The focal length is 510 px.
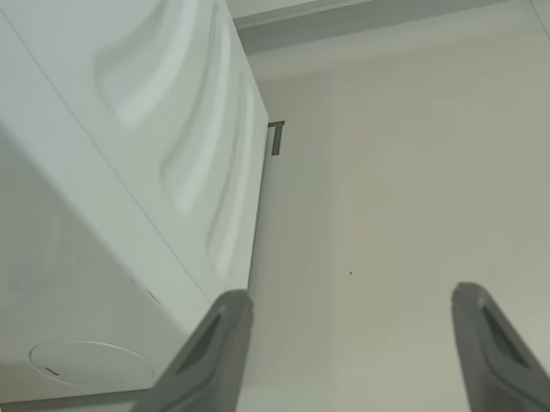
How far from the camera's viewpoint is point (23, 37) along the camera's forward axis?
0.292 m

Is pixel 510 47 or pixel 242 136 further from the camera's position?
pixel 510 47

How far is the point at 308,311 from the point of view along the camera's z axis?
1.747ft

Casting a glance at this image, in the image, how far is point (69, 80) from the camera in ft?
1.061

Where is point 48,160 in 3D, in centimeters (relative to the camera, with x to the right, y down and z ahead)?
(-12.2, -2.5, 29.8)

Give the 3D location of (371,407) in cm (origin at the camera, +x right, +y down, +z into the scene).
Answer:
(8.8, 18.3, 44.2)

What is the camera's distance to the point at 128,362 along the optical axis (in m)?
0.451

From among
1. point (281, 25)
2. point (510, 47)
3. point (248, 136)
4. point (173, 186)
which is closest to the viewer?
point (173, 186)

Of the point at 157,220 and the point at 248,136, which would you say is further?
the point at 248,136

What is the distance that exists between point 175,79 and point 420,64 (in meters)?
0.442

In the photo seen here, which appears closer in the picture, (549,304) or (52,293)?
(52,293)

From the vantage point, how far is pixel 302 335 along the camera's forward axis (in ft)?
1.693

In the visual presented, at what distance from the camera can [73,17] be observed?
337 millimetres

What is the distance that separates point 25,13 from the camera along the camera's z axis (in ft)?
0.971

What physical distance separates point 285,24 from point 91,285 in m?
0.715

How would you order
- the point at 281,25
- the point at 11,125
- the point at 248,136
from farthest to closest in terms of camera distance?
the point at 281,25
the point at 248,136
the point at 11,125

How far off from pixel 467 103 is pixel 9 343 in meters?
0.593

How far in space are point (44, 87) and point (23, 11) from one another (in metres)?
0.040

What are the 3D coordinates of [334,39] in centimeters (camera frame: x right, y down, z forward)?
(10.4, -28.8, 87.7)

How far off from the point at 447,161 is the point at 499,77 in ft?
0.588

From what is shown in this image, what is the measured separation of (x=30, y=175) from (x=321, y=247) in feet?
1.153

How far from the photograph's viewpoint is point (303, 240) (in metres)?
0.600

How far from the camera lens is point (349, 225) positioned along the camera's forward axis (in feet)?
1.950
